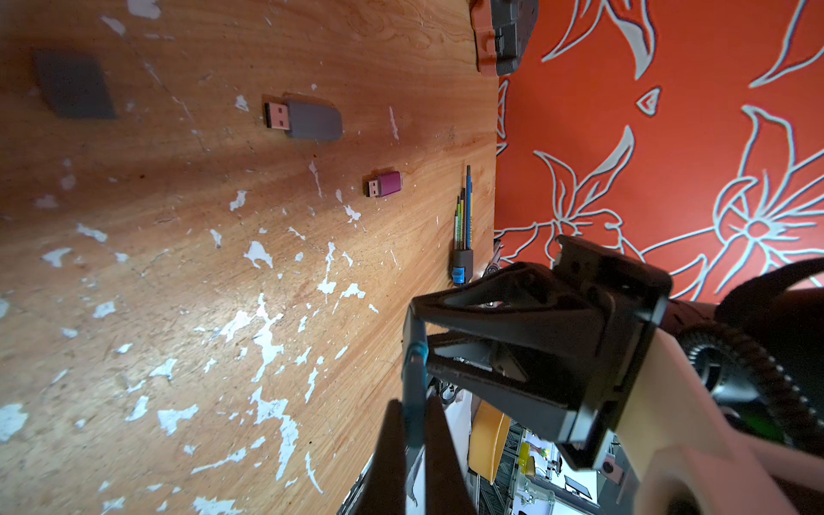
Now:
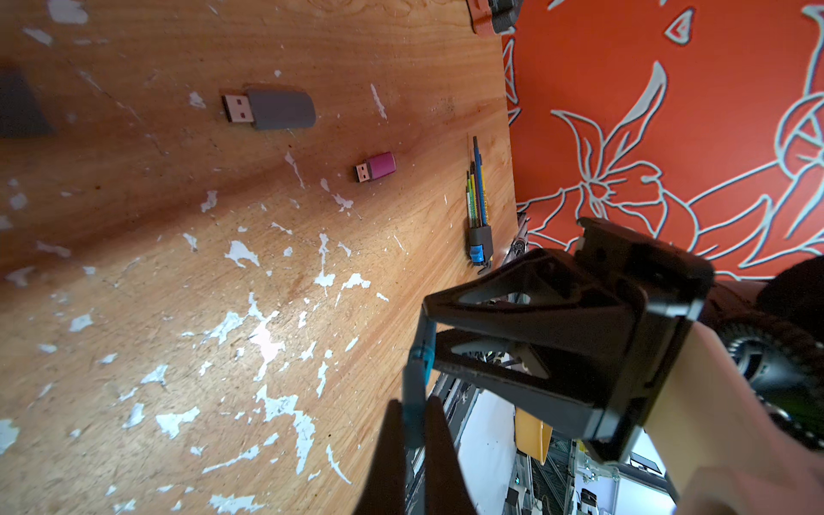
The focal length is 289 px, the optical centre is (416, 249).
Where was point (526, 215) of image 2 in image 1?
[500, 242]
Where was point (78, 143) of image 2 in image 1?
[132, 131]
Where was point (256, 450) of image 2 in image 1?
[243, 453]
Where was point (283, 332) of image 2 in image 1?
[284, 335]
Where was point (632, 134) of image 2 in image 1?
[601, 184]
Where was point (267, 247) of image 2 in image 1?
[282, 250]
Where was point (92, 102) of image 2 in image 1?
[151, 93]
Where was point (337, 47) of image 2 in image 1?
[366, 69]
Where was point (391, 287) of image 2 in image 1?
[382, 299]
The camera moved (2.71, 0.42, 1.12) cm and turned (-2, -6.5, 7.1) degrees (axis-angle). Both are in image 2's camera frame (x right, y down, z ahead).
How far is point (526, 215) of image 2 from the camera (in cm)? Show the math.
Same point in image 1: (500, 242)
Lens distortion: small
With the camera's turn undone = (500, 242) rotated by (2, 6.5, -7.1) degrees = (535, 219)
Parallax in x = 535 - 526 = 9 px, too small to triangulate
Depth ≈ 69.3 cm
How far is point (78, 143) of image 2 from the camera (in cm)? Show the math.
Same point in image 1: (132, 131)
Lens distortion: small
With the camera's turn undone = (132, 131) rotated by (2, 6.5, -7.1) degrees = (176, 163)
Parallax in x = 176 - 78 = 98 px
Pixels from centre = 176 - 416 = -240 px
Depth = (focal length · move right - pixels from centre · move ahead) / parallax = (289 · 2.71 - (-240) · 1.12) / 98 = (783.19 - (-268.8)) / 98 = 1051.99 / 98 = 10.7 cm
